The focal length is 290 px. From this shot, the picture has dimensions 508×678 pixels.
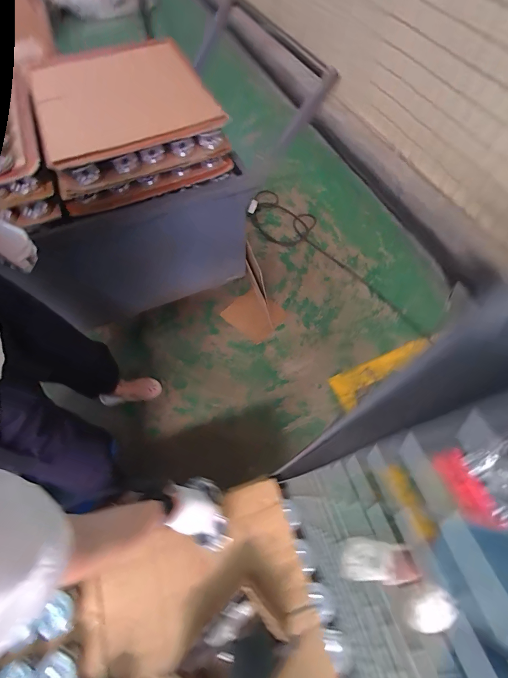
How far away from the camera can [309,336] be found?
138.8cm

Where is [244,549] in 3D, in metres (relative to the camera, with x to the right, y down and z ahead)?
(-0.023, 0.517, 0.712)

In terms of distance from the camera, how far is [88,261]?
3.243ft

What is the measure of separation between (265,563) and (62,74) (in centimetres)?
149.6

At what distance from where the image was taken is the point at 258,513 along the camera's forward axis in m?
0.75

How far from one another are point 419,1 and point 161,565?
8.772 feet

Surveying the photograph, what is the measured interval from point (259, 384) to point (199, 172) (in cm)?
83.9

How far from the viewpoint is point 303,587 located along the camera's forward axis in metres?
0.67

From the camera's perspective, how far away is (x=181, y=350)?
4.331 feet

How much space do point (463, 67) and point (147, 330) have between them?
2044mm

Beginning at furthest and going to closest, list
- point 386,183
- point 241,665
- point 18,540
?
point 386,183 → point 241,665 → point 18,540

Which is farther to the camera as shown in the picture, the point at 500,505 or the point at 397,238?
the point at 397,238

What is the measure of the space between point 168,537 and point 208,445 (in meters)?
0.44

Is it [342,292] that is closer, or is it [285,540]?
[285,540]

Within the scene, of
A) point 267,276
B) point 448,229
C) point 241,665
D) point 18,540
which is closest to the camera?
point 18,540

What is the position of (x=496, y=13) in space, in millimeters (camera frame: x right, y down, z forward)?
(1049, -1403, 1248)

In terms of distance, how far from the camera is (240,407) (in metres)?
1.25

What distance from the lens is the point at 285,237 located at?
170.3cm

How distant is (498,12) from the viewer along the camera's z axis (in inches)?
48.90

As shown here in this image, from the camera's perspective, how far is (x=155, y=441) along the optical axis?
3.610 ft

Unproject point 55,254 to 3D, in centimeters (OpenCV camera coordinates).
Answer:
(-64.6, -27.6, 93.8)

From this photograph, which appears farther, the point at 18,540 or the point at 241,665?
the point at 241,665

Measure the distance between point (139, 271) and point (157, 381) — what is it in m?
0.47
